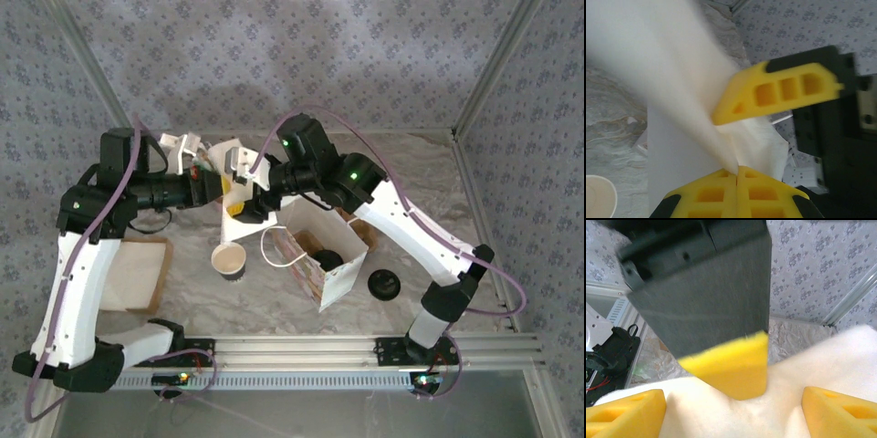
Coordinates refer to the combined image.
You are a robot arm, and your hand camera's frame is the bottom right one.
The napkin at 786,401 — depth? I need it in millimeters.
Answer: About 94 millimeters.
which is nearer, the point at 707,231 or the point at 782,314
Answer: The point at 707,231.
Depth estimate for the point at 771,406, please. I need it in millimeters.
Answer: About 91 millimeters.
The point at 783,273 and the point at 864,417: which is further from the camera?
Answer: The point at 783,273.
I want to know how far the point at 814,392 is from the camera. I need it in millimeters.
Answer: About 81 millimeters.
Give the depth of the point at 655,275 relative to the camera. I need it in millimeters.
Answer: About 73 millimeters.
